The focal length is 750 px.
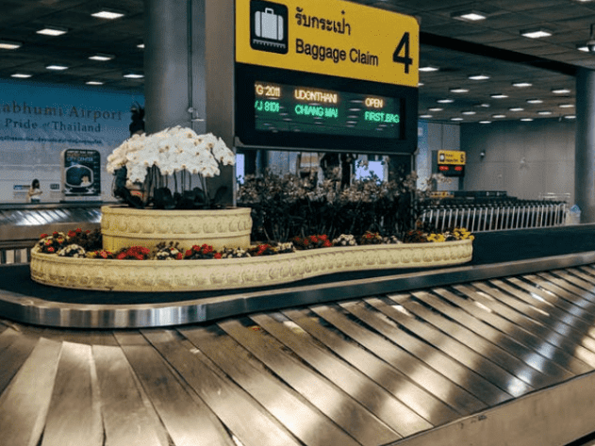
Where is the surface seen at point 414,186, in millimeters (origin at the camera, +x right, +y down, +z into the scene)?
(1033, -324, 6556)

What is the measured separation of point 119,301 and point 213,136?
1.66 metres

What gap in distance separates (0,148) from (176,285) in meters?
19.7

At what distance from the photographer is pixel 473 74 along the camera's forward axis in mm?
20716

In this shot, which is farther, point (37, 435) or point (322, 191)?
point (322, 191)

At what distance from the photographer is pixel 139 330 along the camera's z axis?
3.82 m

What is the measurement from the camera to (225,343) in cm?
382

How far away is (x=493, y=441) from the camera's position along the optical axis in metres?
3.91

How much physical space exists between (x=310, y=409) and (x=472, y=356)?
1.44 meters

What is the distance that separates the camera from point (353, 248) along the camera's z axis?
5566 millimetres

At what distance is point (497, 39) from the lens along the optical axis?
15.7 metres

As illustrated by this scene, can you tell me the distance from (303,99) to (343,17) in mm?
837

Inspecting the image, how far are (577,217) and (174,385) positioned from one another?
17.6 m

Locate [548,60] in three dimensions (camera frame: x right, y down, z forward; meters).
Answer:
(6.35, -4.11, 18.70)

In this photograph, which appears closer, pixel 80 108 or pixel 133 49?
pixel 133 49

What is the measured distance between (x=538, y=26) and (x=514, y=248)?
27.5 ft

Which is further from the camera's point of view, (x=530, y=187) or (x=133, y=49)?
(x=530, y=187)

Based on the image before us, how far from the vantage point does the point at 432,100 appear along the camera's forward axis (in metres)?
27.4

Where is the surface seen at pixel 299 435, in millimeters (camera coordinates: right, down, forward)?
(9, 920, 3233)

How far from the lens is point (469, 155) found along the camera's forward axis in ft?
126

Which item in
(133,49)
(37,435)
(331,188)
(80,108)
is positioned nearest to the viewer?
(37,435)

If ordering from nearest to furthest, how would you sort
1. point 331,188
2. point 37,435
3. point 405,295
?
point 37,435, point 405,295, point 331,188

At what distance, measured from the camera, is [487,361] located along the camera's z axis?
14.6 feet
